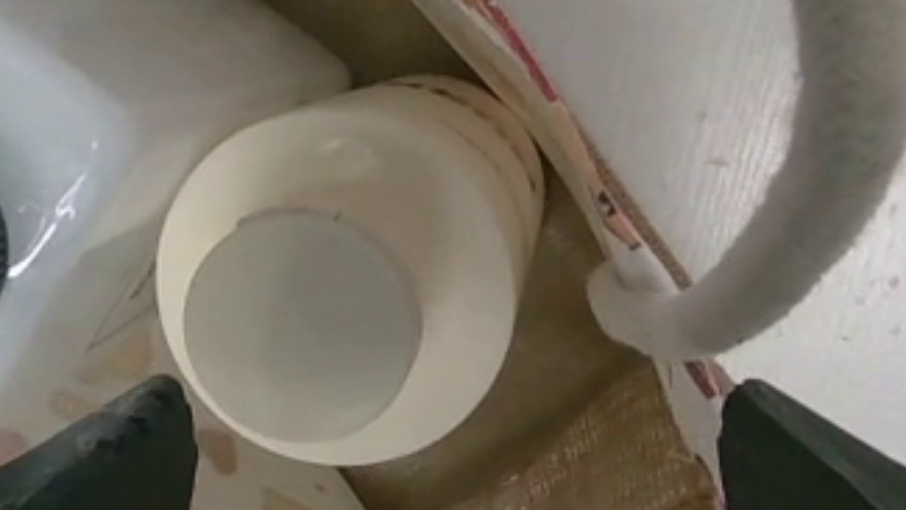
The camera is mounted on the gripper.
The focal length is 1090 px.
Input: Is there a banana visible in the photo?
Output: No, there is no banana visible in the photo.
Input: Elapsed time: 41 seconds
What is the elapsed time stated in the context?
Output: The stated elapsed time is 41 seconds.
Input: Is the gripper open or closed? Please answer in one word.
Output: Open
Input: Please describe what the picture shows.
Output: The picture shows a close view of a round, cream-coloured object with a paler circular area on its face, surrounded by pale and brown surfaces, with a thick white curved piece at the right and dark gripper fingertips at the lower edges.
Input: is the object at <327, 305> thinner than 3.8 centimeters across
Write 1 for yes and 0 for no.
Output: 0
